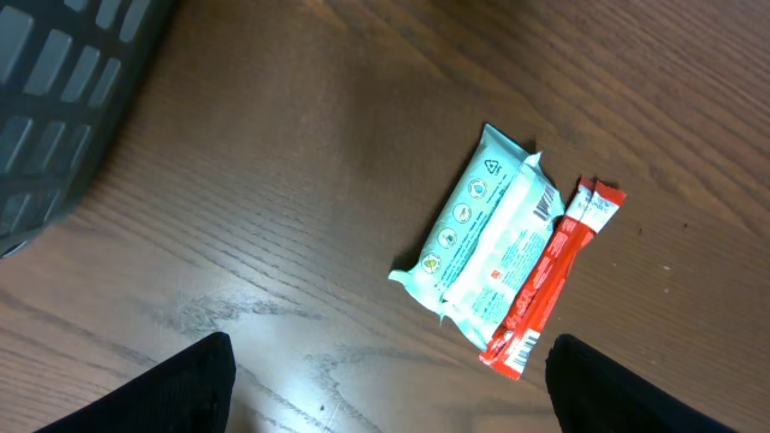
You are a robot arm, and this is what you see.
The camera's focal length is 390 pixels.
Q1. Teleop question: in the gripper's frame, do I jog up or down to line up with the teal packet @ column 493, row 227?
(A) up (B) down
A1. B

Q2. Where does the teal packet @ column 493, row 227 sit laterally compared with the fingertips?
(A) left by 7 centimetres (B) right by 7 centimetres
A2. B

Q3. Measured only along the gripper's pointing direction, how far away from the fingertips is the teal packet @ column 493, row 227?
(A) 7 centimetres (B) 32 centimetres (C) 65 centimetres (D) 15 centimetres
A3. D

